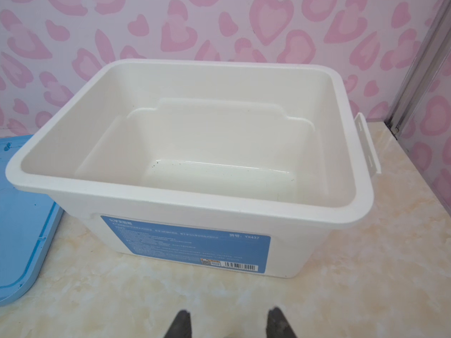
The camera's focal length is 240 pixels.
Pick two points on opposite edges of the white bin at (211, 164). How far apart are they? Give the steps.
Real size ≈ 32.3 cm
Edges: (36, 133), (371, 181)
Size in the image = sqrt((371 - 36)^2 + (181 - 133)^2) = 338 px
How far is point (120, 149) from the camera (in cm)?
36.7
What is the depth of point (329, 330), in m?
0.281
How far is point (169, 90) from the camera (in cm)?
36.8
